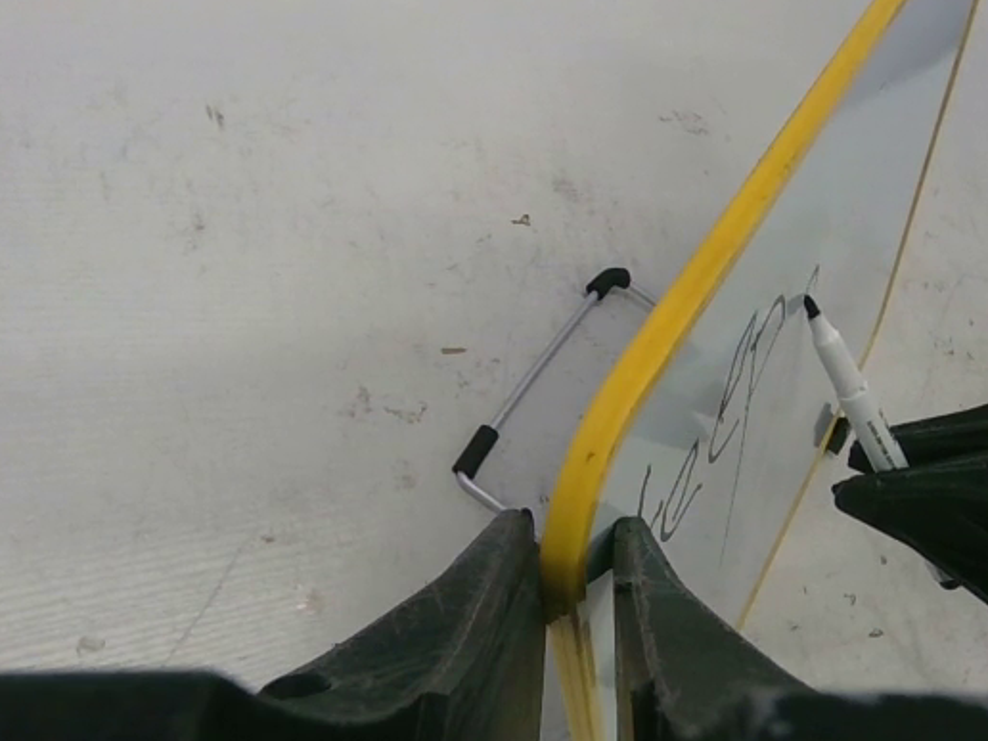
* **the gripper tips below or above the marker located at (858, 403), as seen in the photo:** below
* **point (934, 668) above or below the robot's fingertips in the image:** below
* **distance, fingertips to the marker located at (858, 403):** 139 mm
